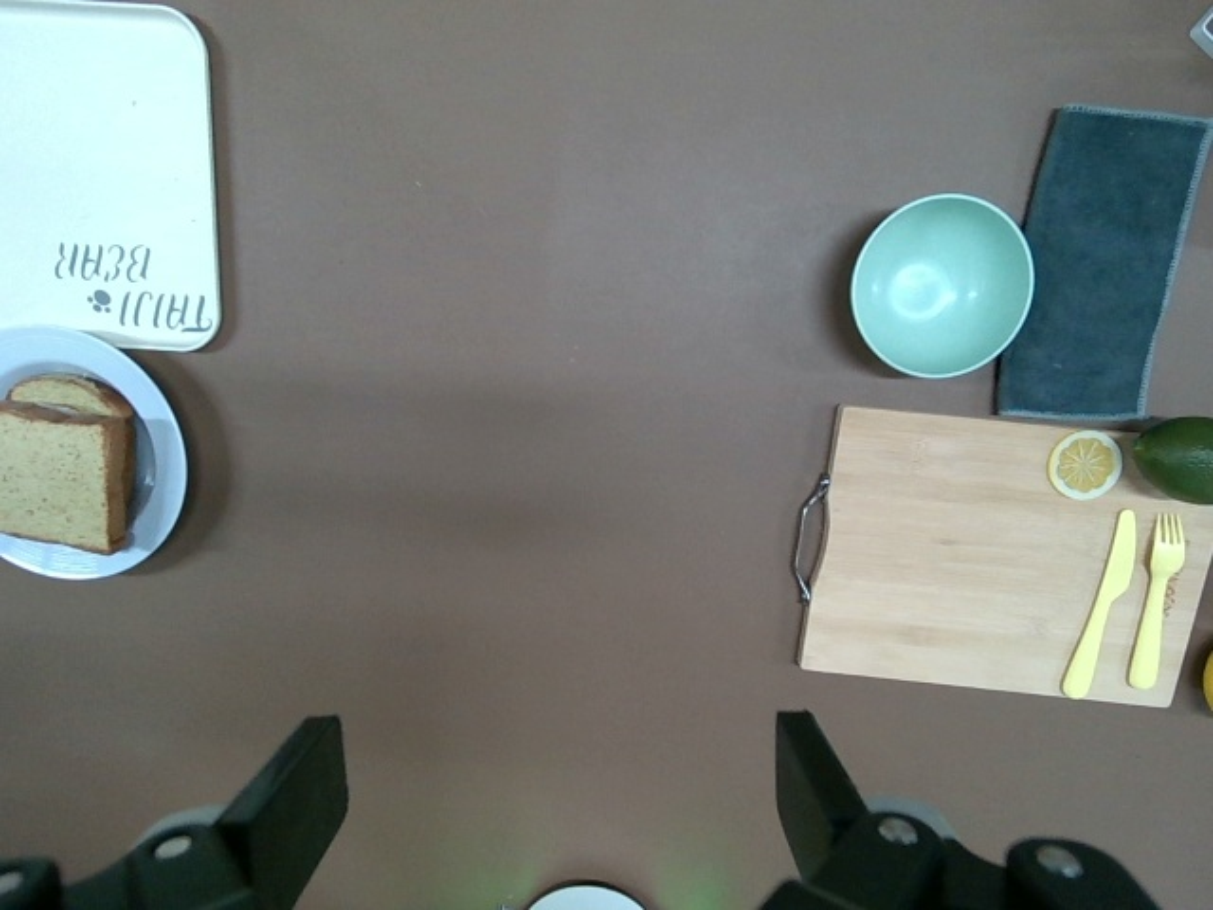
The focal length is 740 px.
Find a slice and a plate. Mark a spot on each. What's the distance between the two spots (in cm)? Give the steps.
Slice: pixel (61, 459), depth ≈ 56.9 cm
Plate: pixel (31, 351), depth ≈ 59.7 cm
Difference in the image plane ≈ 10.0 cm
Depth difference = 59.7 - 56.9 = 2.8 cm
Distance = √(difference in the image plane² + depth difference²) = √(10.0² + 2.8²) = 10.4 cm
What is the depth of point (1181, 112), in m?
0.552
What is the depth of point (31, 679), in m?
0.695
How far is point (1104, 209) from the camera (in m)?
0.565
